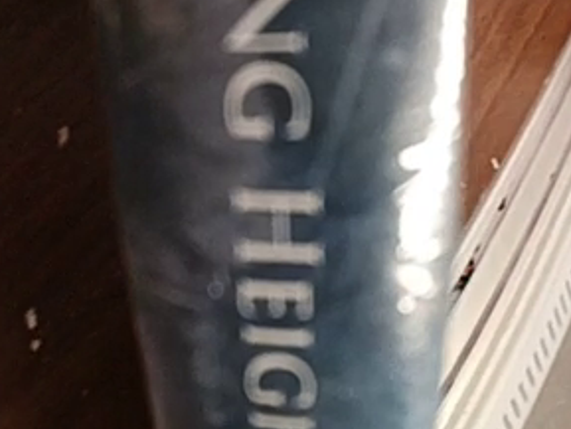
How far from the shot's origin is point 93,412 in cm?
18.2

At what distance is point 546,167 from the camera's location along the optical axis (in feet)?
1.221

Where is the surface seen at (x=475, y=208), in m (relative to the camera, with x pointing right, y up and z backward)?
(0.093, 0.003, -0.317)

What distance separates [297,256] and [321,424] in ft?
0.046

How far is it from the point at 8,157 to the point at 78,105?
0.025m

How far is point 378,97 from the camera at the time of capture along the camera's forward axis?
4.1 cm

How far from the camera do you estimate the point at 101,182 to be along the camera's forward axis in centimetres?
18.4

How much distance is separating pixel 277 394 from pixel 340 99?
22 mm

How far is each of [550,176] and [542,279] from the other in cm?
6.2

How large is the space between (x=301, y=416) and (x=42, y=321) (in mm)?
140

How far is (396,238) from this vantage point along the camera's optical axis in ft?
0.148

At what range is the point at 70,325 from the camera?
0.580 feet

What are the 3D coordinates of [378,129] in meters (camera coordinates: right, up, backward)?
(0.006, 0.005, -0.042)

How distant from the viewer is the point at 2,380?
16.3cm

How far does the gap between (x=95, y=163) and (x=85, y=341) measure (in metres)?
0.050

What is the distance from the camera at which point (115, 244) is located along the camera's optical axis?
18.6 cm

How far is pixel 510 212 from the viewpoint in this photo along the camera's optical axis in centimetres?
34.3

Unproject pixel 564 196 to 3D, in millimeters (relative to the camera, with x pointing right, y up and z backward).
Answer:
(172, 11, -387)
